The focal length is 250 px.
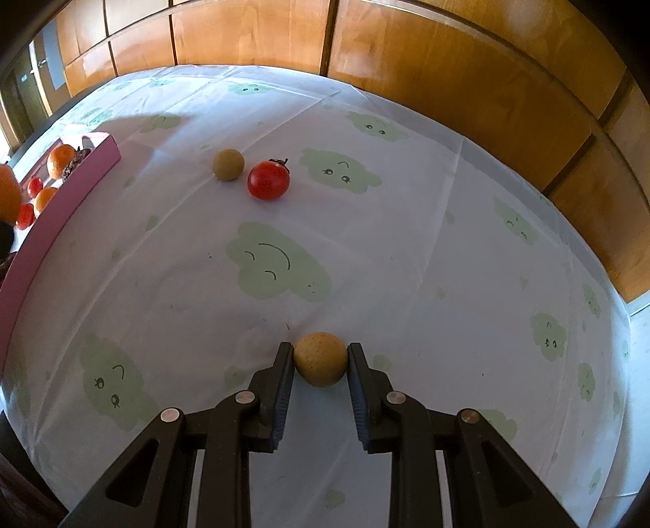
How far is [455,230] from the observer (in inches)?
6.86

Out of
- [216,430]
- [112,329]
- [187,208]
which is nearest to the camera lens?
[216,430]

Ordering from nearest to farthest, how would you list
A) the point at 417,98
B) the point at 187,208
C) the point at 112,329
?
the point at 112,329, the point at 187,208, the point at 417,98

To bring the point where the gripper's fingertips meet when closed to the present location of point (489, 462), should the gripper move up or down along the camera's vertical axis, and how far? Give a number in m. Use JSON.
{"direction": "down", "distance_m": 0.016}

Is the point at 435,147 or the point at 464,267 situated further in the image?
the point at 435,147

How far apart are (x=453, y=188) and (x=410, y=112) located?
0.145m

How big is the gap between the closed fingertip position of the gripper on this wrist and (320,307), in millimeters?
24

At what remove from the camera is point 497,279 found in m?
0.162

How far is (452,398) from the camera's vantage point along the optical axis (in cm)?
12.2

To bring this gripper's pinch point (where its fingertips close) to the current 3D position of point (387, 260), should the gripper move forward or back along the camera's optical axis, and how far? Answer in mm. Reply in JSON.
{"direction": "forward", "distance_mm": 24}

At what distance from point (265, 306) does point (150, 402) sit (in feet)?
0.279

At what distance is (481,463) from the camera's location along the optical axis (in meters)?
0.043

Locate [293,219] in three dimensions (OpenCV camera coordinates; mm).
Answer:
(-17, -42, 158)

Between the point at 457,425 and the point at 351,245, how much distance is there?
4.66 inches

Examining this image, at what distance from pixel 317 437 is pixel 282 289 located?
8.1cm

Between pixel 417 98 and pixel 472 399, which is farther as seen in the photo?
pixel 417 98

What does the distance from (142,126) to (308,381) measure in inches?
12.33

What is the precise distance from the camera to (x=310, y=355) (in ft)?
0.344

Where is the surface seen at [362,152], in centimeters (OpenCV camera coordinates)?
(3.7, -11.6, 19.6)

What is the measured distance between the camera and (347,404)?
4.54 inches

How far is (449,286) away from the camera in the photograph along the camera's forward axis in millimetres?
152

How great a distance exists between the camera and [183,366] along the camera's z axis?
0.111m

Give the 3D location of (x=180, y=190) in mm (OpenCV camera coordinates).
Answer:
(-103, -70, 155)

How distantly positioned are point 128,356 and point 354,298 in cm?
13.6

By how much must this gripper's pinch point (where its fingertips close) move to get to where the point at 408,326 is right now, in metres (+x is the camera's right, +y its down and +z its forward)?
(0.050, -0.012, 0.008)

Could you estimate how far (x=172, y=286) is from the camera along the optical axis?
5.00 inches

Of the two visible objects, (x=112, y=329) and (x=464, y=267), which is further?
(x=464, y=267)
